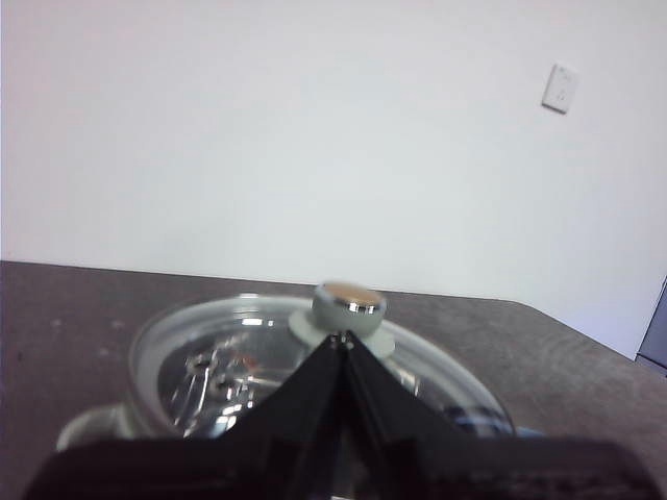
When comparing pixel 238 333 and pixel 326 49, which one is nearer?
pixel 238 333

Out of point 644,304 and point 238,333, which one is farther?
point 644,304

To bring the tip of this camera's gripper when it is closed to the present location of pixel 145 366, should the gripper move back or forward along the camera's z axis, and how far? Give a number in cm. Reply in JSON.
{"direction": "forward", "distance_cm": 14.0}

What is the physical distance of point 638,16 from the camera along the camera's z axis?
1.074 meters

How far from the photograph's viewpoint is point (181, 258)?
2.658 ft

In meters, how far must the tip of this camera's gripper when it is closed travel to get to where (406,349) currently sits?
0.261

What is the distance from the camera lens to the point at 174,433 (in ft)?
0.721

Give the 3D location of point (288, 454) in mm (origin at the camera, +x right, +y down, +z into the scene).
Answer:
(-7, 28, 66)

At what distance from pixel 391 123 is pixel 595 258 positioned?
707mm

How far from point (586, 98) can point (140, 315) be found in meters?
1.022

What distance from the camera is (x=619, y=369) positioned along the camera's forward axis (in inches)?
34.62

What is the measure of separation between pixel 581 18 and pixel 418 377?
991mm

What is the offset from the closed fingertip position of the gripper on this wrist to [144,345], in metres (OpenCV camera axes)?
(-0.118, 0.030, 0.152)

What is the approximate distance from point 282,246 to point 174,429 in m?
0.661

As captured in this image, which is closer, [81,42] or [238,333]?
[238,333]

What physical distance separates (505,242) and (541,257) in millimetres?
127

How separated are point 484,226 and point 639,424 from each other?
1.618 feet

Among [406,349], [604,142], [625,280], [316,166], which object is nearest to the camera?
[406,349]

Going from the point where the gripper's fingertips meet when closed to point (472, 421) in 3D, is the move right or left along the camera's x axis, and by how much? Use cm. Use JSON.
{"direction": "right", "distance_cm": 8.6}

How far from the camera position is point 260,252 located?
86.3 cm

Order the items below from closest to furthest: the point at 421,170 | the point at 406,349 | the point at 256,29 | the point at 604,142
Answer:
the point at 406,349, the point at 256,29, the point at 421,170, the point at 604,142

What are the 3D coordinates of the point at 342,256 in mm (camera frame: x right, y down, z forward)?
(2, 12, 935)

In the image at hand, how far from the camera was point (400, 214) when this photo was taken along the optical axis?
0.959 meters

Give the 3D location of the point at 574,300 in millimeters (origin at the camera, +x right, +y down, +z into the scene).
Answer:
(610, 131, 1244)

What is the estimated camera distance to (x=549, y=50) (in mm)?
995

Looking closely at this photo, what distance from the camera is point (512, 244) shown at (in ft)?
3.605

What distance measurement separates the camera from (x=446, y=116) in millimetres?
939
